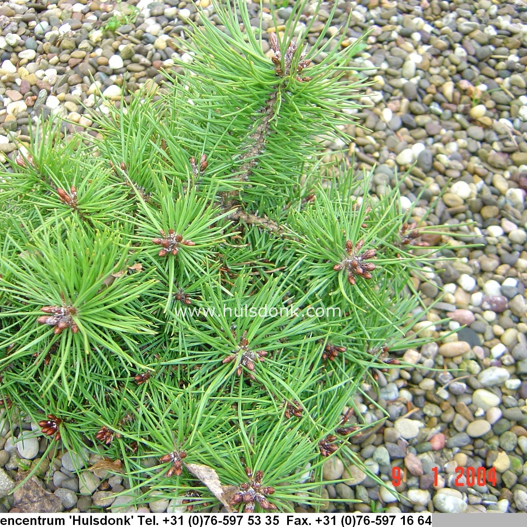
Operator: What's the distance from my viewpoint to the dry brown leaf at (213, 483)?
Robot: I'd estimate 47.8 centimeters.
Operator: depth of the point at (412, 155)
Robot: Somewhere near 75.3 centimeters.
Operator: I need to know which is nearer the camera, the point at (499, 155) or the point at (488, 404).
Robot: The point at (488, 404) is nearer.
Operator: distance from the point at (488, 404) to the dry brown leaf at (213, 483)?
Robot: About 30.3 centimeters apart.
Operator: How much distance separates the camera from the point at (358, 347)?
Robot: About 57.0 centimeters from the camera.
